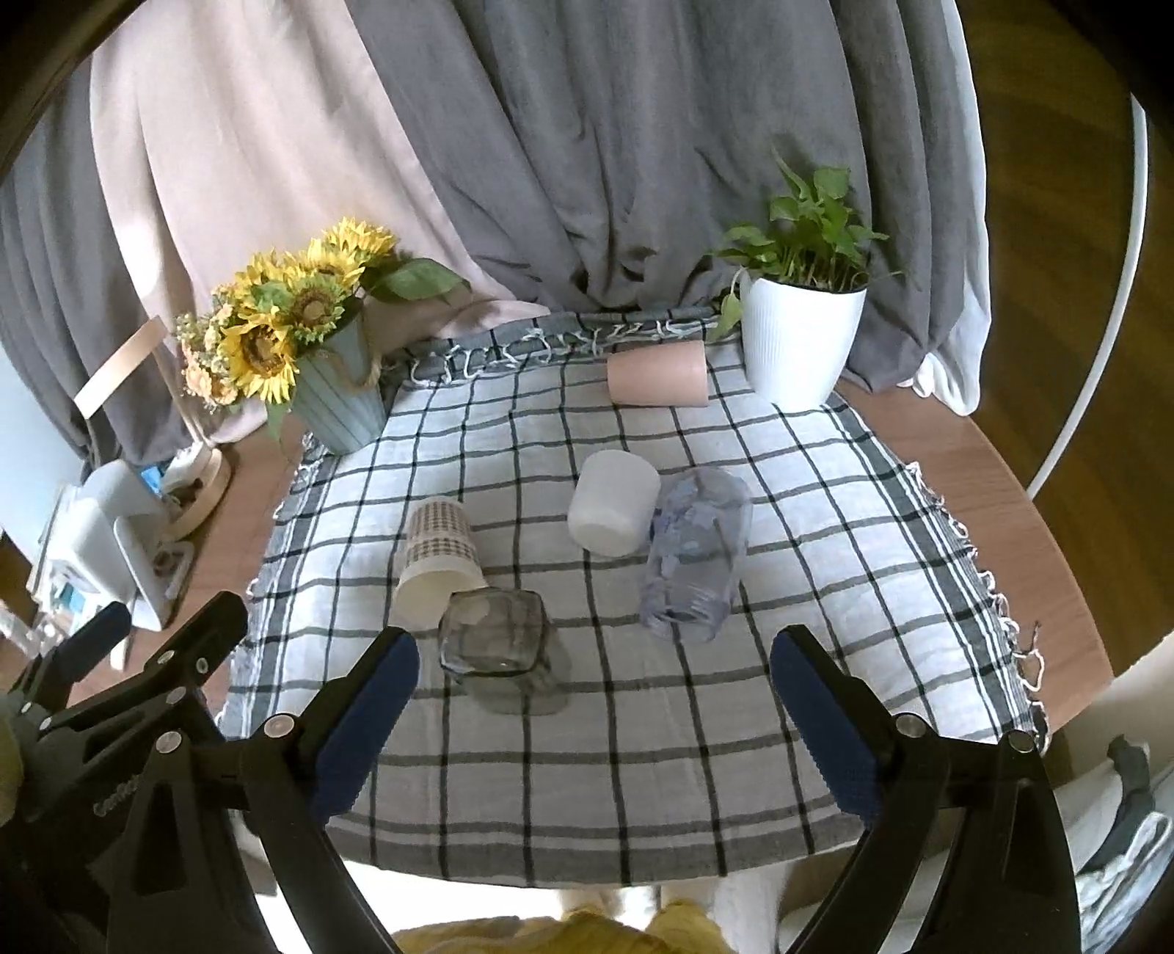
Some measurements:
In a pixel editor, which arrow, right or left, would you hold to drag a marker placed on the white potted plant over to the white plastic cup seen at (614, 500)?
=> Left
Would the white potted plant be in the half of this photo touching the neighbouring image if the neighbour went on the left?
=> No
